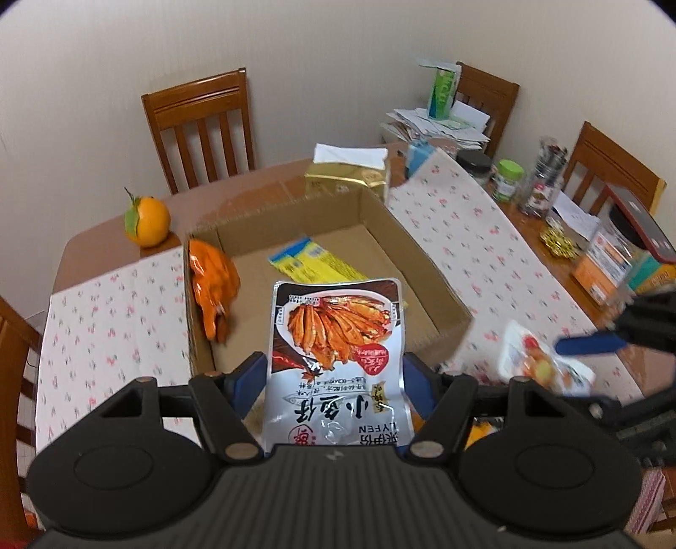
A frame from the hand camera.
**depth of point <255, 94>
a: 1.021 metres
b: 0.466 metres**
a

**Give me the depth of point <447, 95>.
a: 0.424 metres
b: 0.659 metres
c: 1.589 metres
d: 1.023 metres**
d

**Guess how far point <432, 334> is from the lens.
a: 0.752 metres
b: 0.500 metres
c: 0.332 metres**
c

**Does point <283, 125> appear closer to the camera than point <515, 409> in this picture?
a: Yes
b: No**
b

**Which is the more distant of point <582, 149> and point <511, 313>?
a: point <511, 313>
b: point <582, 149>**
b

